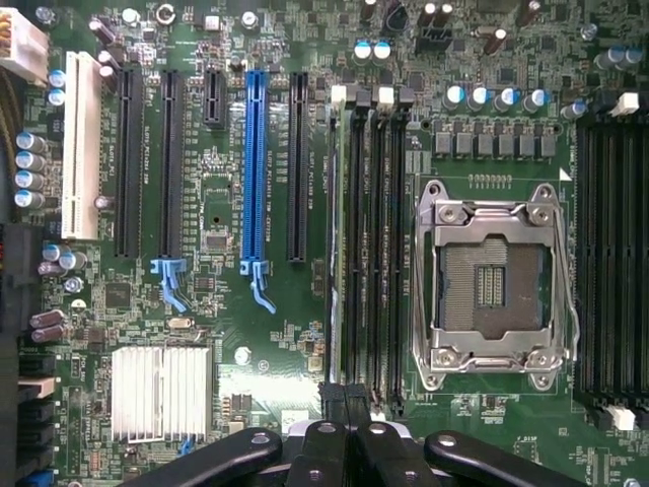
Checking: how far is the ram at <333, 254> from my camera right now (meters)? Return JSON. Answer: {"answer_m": 0.196}
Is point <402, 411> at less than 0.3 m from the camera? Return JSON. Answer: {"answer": true}
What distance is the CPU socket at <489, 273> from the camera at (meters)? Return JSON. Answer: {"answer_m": 0.196}
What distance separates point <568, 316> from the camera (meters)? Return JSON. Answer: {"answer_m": 0.196}
